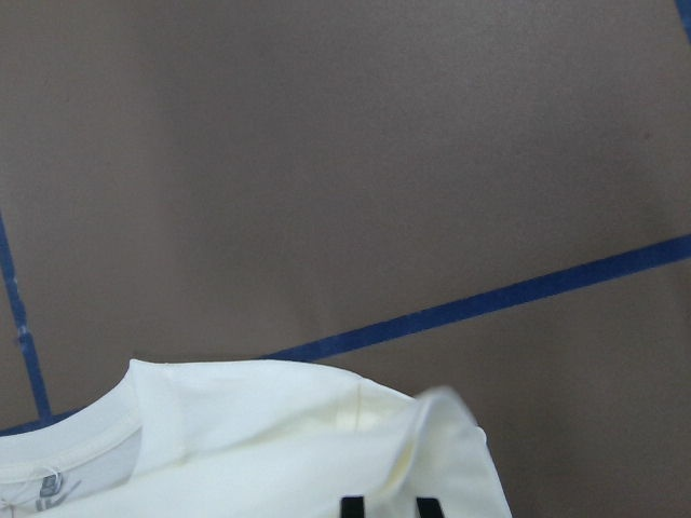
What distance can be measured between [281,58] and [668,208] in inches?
8.08

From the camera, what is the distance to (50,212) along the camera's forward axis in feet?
1.009

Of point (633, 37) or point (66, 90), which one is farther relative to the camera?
point (66, 90)

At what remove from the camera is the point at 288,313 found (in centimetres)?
26.7

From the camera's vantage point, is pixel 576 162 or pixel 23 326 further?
pixel 23 326

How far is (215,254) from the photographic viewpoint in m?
0.279

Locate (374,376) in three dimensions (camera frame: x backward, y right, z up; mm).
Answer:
(-255, 14, -61)

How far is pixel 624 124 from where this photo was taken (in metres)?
0.228

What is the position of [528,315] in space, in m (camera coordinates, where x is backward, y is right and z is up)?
(-0.237, 0.086, -0.028)

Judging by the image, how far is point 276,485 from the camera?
255mm

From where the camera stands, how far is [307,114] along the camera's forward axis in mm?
267

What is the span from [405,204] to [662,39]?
0.137 metres

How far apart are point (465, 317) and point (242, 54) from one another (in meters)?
0.187

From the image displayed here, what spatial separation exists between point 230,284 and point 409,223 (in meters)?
0.104

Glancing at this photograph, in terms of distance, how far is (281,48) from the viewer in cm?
27.1

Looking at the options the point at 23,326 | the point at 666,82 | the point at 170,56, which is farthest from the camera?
the point at 23,326

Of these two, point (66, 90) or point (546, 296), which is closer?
point (546, 296)

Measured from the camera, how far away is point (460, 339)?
245 mm

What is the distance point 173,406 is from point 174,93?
0.178 meters

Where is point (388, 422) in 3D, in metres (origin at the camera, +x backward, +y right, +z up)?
(-0.247, 0.020, -0.082)

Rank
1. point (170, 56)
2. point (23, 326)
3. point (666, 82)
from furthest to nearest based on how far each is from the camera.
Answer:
point (23, 326) → point (170, 56) → point (666, 82)

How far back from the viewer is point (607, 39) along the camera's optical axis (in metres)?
0.231

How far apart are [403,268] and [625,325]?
105 millimetres
